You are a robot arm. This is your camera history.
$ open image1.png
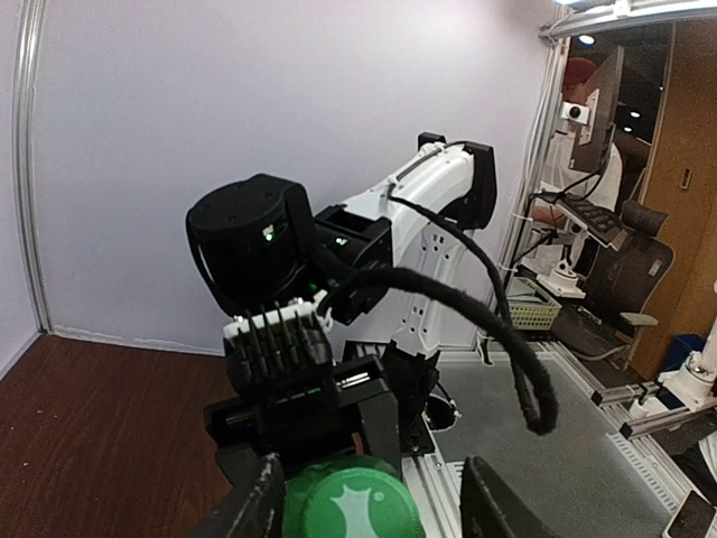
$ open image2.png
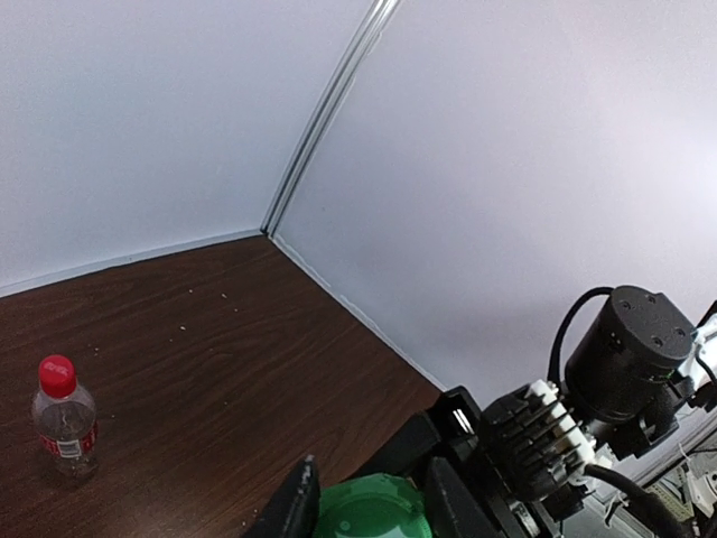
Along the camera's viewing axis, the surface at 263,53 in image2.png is 0.529 meters out.
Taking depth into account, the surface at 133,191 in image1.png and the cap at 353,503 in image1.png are 0.699 meters apart.
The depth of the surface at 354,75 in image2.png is 0.709 meters.
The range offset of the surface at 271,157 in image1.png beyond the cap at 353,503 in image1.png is 0.530 meters.
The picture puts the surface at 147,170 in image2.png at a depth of 0.495 meters.
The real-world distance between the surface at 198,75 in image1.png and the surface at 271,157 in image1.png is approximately 0.201 meters.
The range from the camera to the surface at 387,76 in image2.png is 0.679 meters.
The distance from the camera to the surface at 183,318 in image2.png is 0.518 meters.
